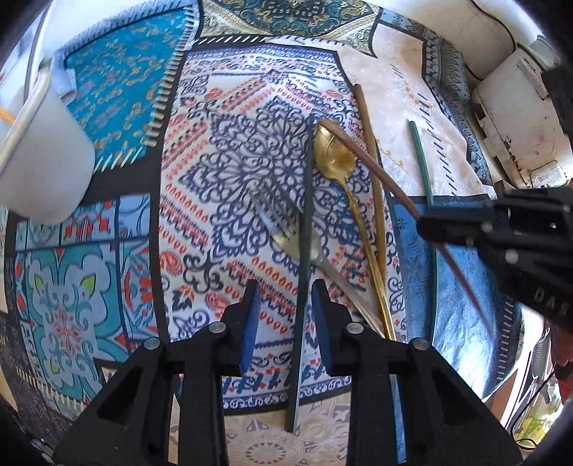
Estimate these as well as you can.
What is the depth value of the silver fork at (283, 229)? No need to be exact. -> 14 cm from the camera.
In this picture, how far from the camera is the dark green chopstick at (304, 229)? No need to be exact. -> Roughly 14 cm from the viewpoint.
How far is the patterned cloth at (222, 151) from where the picture was taken? No need to be exact. -> It's 14 cm away.
What distance is the teal chopstick at (423, 161) from the camera at? No need to be exact. -> The teal chopstick at (423, 161) sits about 18 cm away.
